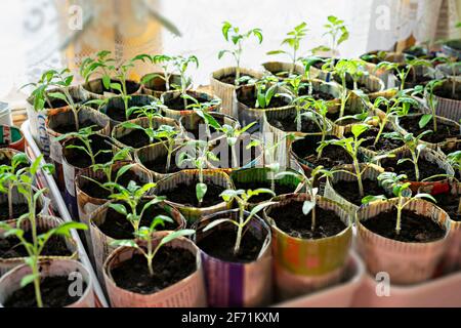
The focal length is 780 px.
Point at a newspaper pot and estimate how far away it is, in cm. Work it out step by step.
Location: (308, 252)
Endpoints: (295, 296), (323, 197)
Apparent size = √((323 − 295)² + (296 − 197)²) = 103 px
Physical size ≈ 7.8 cm
Depth = focal length × physical size / apparent size = 780 × 7.8 / 103 = 59.1 cm
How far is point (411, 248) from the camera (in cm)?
59.4
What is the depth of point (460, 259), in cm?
63.9
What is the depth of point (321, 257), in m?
0.585
